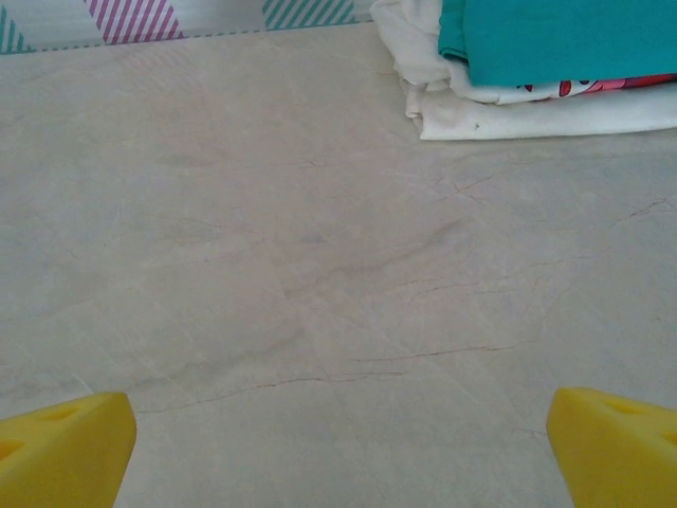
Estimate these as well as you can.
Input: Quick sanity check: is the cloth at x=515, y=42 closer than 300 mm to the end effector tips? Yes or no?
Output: Yes.
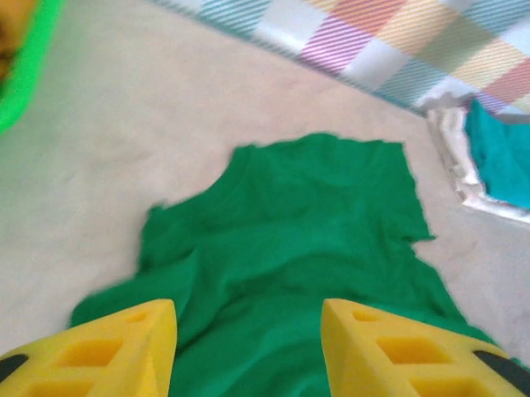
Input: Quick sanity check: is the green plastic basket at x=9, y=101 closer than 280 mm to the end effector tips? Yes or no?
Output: Yes.
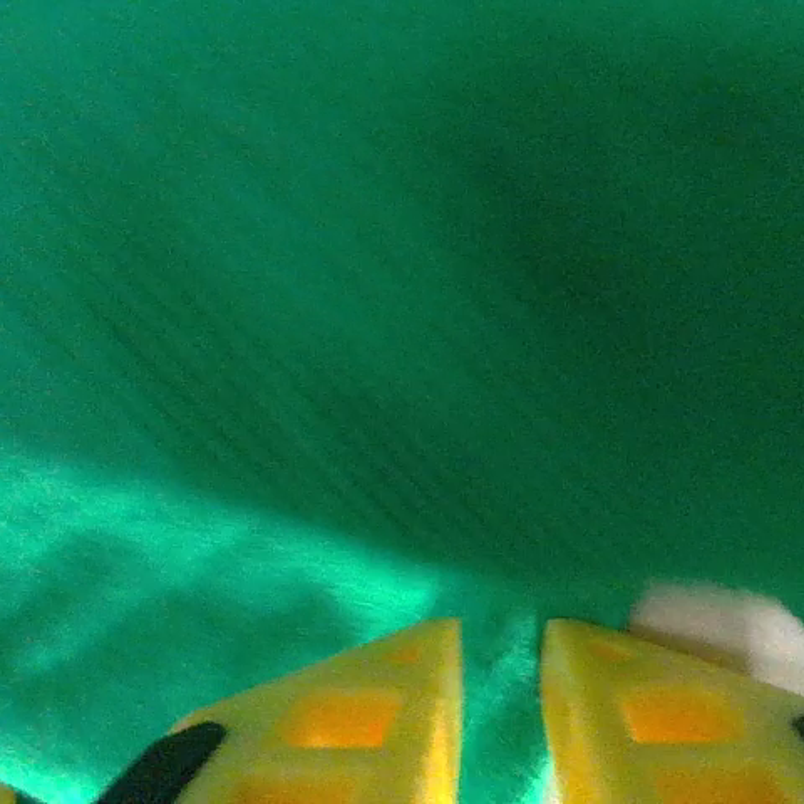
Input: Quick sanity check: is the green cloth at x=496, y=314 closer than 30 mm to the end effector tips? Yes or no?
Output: No.
